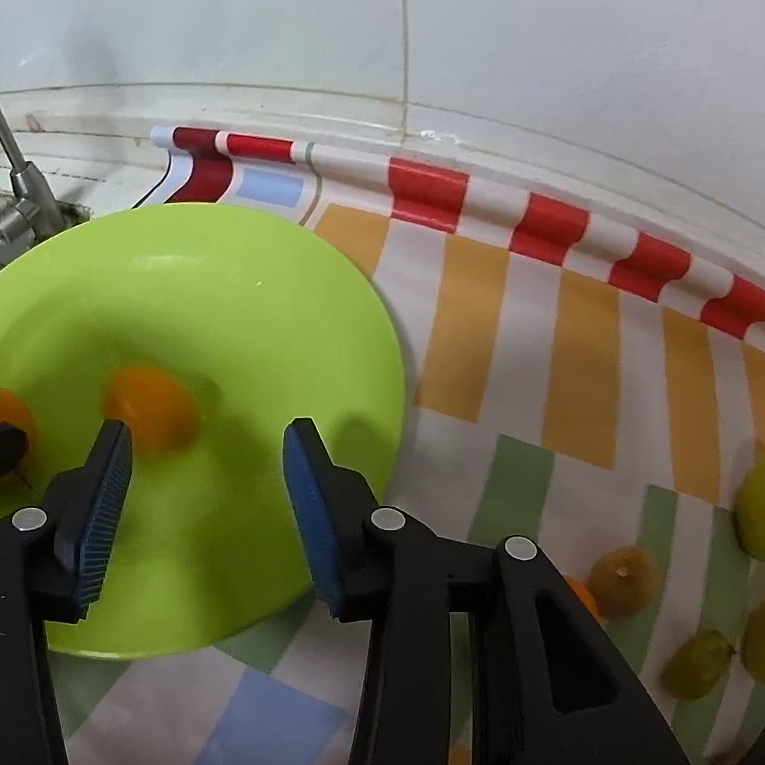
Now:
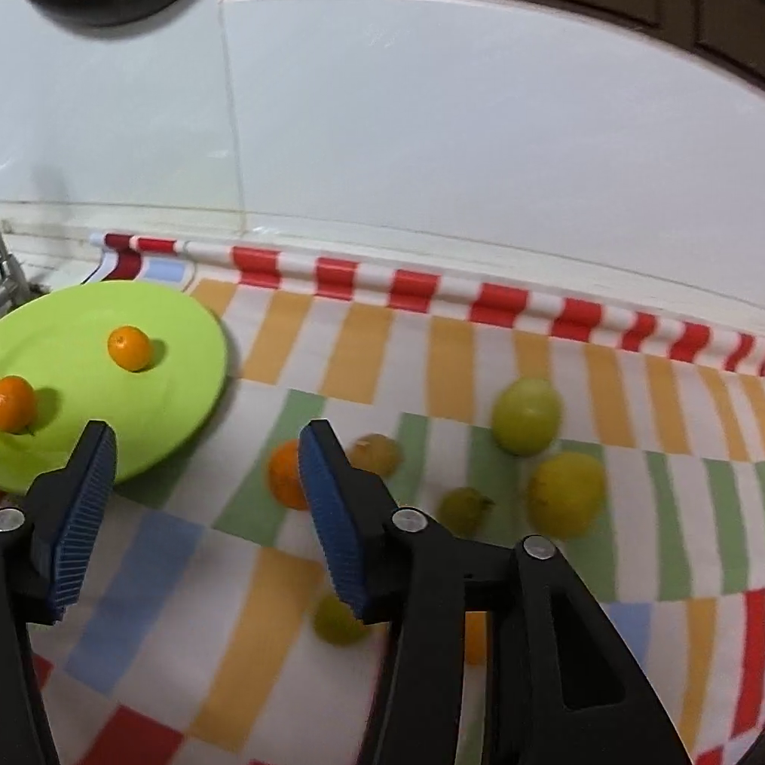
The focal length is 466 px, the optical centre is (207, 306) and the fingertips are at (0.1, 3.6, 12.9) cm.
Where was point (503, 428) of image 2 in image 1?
[756, 523]
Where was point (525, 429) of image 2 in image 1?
out of view
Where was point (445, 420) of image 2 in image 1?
[691, 498]
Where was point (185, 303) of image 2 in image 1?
[304, 245]
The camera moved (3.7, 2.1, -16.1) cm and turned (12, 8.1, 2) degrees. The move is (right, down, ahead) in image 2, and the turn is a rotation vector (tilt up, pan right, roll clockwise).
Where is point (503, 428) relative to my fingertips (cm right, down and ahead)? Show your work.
Same point in image 1: (756, 523)
Lens distortion: too large to triangulate
Estimated depth ≈ 23.5 cm
Right of the camera ≈ 18.0 cm
Down from the camera ≈ 7.4 cm
From the fingertips = (right, down, depth) - fingertips = (18.0, 7.4, 23.5) - (0.1, 3.6, 12.9) = (17.9, 3.8, 10.6) cm
If I closed now, would that point be between the fingertips? no
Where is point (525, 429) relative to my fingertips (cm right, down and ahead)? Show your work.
Same point in image 1: out of view, so can't triangulate
Estimated depth ≈ 22.2 cm
Right of the camera ≈ 18.9 cm
Down from the camera ≈ 7.3 cm
From the fingertips = (right, down, depth) - fingertips = (18.9, 7.3, 22.2) - (0.1, 3.6, 12.9) = (18.8, 3.7, 9.3) cm
If I closed now, would that point be between the fingertips? no
